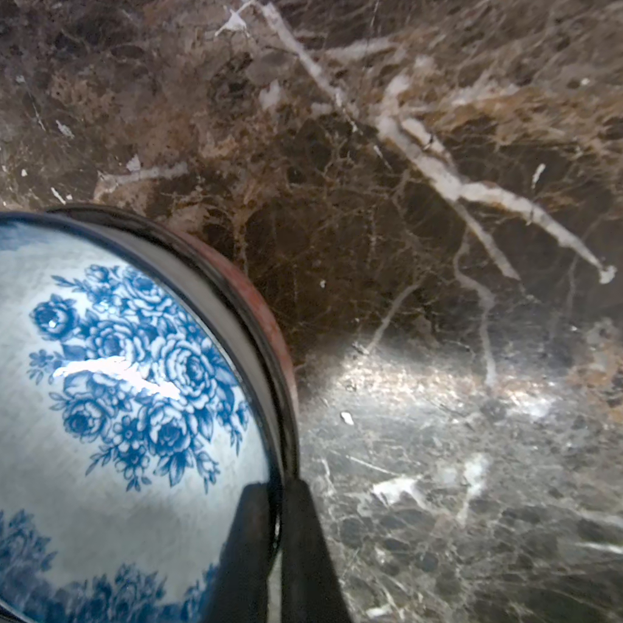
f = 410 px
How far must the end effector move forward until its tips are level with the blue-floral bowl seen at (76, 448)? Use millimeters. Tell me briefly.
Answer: About 42 mm along the axis.
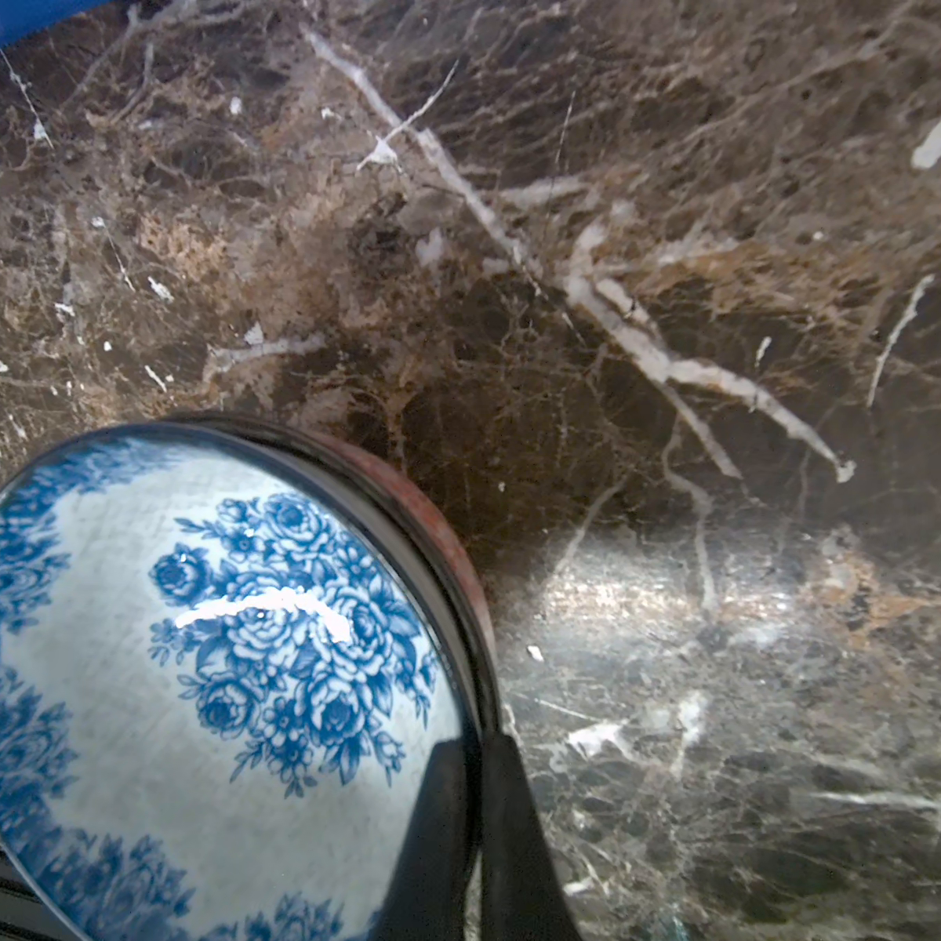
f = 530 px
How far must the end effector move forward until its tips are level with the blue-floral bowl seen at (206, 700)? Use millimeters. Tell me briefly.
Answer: About 41 mm along the axis.
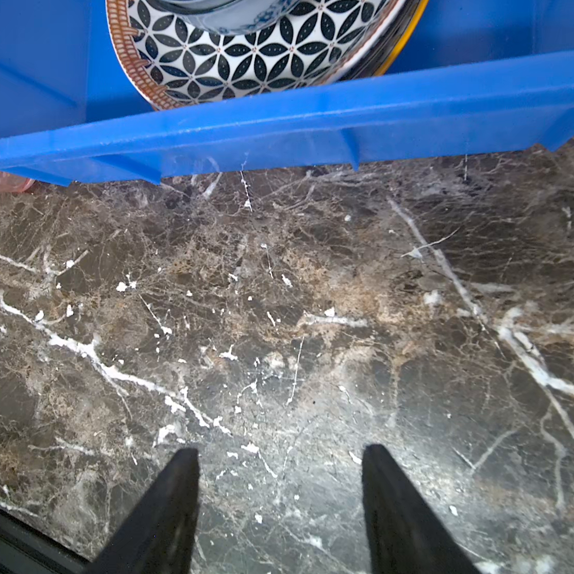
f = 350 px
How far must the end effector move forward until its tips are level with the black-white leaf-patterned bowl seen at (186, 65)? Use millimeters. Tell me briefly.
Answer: About 199 mm along the axis.
